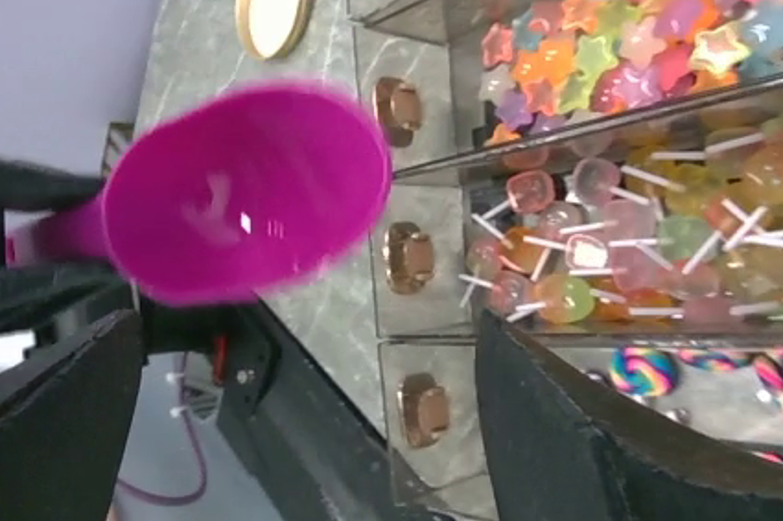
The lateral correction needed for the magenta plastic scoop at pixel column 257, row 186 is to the left.
